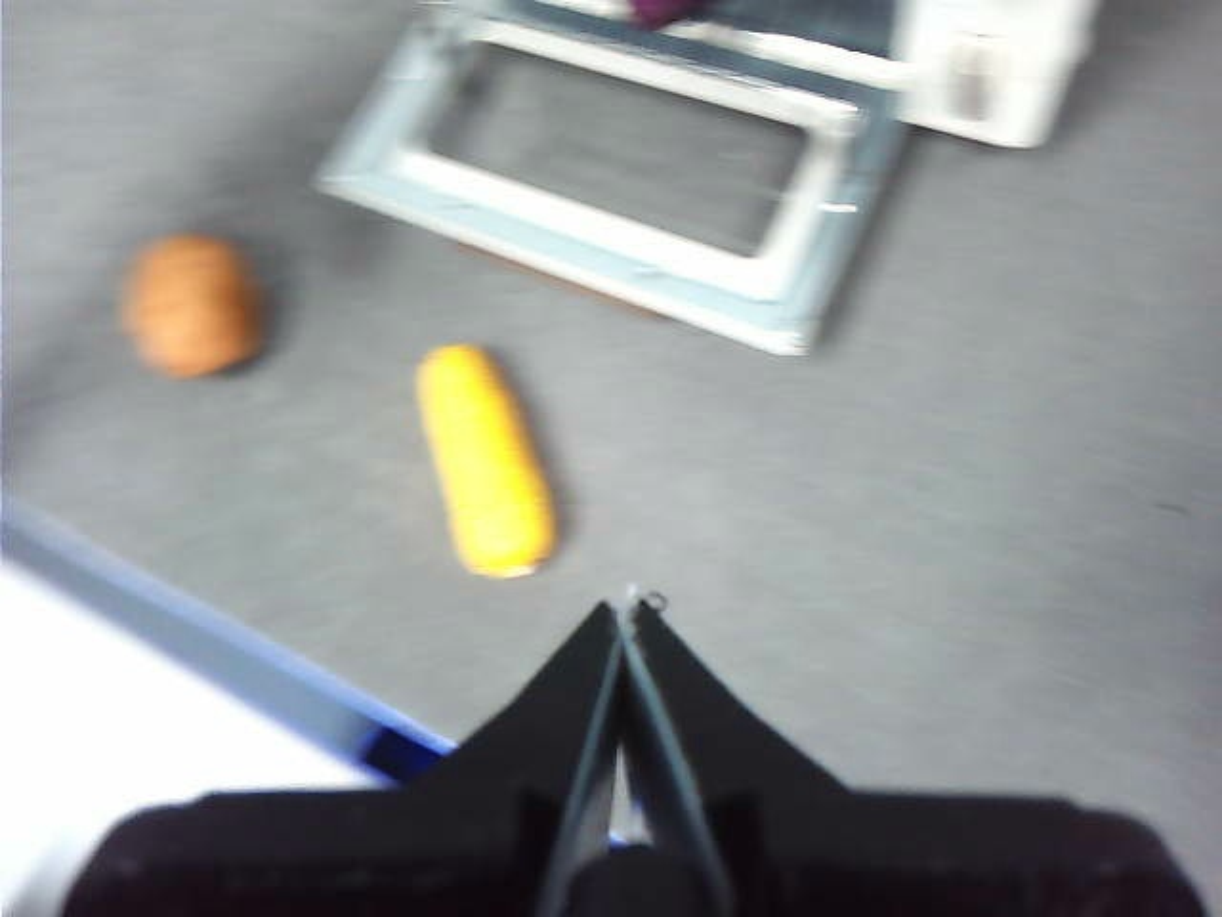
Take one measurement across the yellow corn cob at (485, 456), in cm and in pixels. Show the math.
Physical size: about 13.0 cm
Endpoints: (457, 347), (516, 575)
Size in the image = sqrt((516 - 457)^2 + (575 - 347)^2) = 236 px
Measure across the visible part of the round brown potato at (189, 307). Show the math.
Physical size: about 8.2 cm
Endpoints: (181, 235), (198, 375)
Size in the image = sqrt((198 - 181)^2 + (375 - 235)^2) = 141 px
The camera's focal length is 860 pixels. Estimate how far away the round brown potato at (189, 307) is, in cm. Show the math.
Depth = focal length * physical size / size in the image = 860 * 8.2 / 141 = 50.0 cm
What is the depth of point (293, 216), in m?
0.555
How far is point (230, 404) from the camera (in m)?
0.519
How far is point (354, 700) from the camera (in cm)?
45.2
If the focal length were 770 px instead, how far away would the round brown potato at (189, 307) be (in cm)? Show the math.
Depth = focal length * physical size / size in the image = 770 * 8.2 / 141 = 44.8 cm
